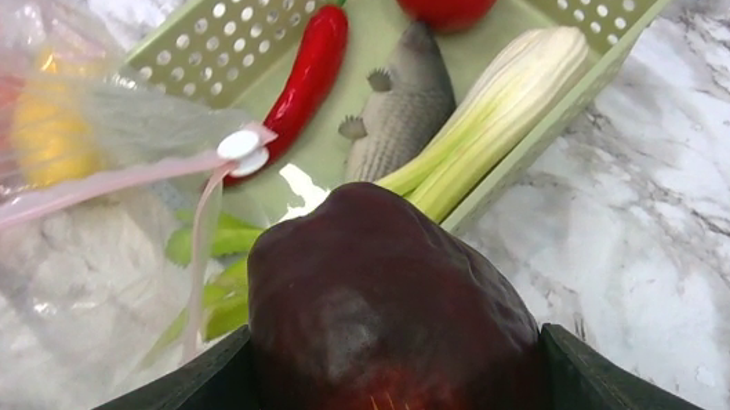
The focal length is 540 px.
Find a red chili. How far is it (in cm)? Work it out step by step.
Position in the image: (319, 57)
Edge pixels: (284, 88), (319, 107)
Apparent size = √((319 - 284)² + (107 - 88)²) = 40 px
Physical size ≈ 2.6 cm
Distance from the camera = focal length × physical size / apparent size = 540 × 2.6 / 40 = 35.1 cm
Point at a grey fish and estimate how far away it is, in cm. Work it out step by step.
Position in the image: (411, 101)
Edge pixels: (345, 175), (442, 55)
Apparent size = √((442 - 345)² + (175 - 55)²) = 154 px
Physical size ≈ 10.2 cm
Distance from the camera = focal length × physical size / apparent size = 540 × 10.2 / 154 = 35.8 cm
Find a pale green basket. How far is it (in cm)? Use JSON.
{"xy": [224, 50], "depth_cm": 35.1}
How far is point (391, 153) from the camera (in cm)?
33.4
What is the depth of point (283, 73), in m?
0.393
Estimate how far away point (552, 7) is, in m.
0.387
